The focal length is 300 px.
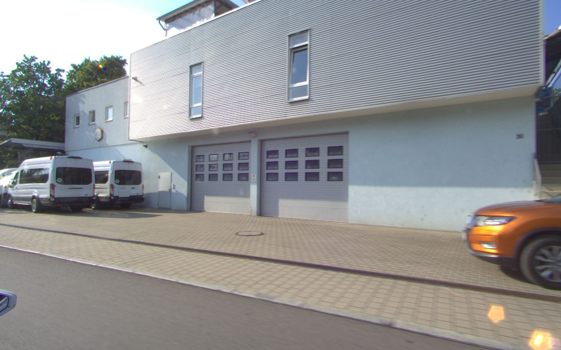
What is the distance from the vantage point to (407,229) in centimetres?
1002

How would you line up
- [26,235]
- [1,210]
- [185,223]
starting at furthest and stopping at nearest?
[1,210], [185,223], [26,235]

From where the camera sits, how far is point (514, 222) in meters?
4.24

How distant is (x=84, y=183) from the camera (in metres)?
15.2

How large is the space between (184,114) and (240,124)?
3.84m

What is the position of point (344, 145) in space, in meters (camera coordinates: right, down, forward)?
(2.57, -1.16, 12.02)

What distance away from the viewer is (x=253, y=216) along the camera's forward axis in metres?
13.7

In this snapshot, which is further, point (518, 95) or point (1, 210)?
point (1, 210)

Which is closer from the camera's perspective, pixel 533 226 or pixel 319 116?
pixel 533 226

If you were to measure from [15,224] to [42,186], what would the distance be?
5250mm

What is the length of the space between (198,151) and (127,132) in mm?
6858

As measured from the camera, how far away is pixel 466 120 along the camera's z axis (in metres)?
9.55

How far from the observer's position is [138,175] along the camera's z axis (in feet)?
58.1

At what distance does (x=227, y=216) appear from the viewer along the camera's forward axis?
43.9 feet

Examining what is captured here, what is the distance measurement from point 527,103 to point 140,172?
1813 centimetres

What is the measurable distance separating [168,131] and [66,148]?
1483 cm

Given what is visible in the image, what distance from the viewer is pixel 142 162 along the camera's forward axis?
19.0 meters

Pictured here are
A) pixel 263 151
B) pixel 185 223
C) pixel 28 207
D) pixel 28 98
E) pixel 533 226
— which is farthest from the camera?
pixel 28 98

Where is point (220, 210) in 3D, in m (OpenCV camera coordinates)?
(-3.13, 1.79, 15.61)

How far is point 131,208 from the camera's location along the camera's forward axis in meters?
17.4

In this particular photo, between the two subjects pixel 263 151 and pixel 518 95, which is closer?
pixel 518 95

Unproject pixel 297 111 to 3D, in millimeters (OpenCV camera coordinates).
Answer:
(659, -2385, 11789)

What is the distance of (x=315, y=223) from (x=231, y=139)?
20.7 feet
